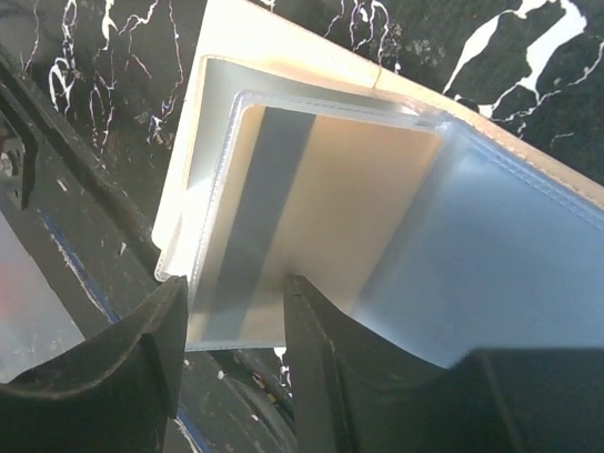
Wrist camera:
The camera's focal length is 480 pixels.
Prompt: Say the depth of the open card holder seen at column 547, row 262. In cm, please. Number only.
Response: 12.3

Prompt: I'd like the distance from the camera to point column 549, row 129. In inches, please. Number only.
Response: 4.7

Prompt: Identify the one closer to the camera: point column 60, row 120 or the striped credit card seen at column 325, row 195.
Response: striped credit card seen at column 325, row 195

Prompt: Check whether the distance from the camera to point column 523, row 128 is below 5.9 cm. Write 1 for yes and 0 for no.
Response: 0

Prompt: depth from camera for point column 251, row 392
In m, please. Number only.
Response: 0.235

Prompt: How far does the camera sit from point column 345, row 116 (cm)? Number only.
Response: 11.8

